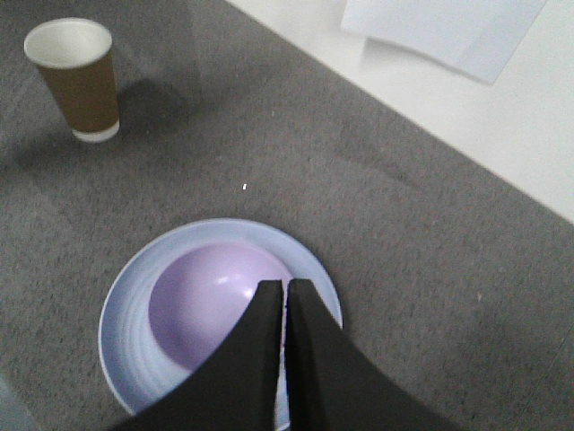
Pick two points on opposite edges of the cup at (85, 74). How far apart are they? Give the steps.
True size: about 8.2 cm
Edge pixels: (52, 95), (111, 59)
Size in pixels = sqrt((111 - 52)^2 + (95 - 59)^2) = 69 px
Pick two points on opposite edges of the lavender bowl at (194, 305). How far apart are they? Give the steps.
True size: about 12.5 cm
Edge pixels: (157, 341), (257, 247)
Size in pixels = sqrt((257 - 157)^2 + (341 - 247)^2) = 137 px
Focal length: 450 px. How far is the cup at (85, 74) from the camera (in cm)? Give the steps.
Depth = focal length * true size / size in pixels = 450 * 8.2 / 69 = 53.5 cm
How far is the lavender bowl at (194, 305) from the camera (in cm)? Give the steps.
Depth = focal length * true size / size in pixels = 450 * 12.5 / 137 = 41.1 cm
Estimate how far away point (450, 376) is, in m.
0.448
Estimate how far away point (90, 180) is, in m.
0.547
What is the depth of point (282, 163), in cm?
59.7
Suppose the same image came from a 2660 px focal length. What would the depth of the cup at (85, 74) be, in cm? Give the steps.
Depth = focal length * true size / size in pixels = 2660 * 8.2 / 69 = 316.1 cm
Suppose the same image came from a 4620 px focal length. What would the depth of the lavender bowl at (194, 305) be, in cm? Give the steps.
Depth = focal length * true size / size in pixels = 4620 * 12.5 / 137 = 421.5 cm
